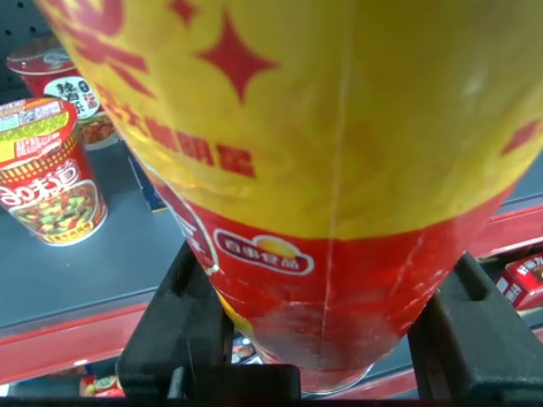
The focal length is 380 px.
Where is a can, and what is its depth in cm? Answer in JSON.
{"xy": [14, 148], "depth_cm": 26.8}
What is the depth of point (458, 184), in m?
0.041
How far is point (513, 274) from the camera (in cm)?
64.9
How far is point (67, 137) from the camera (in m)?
0.275
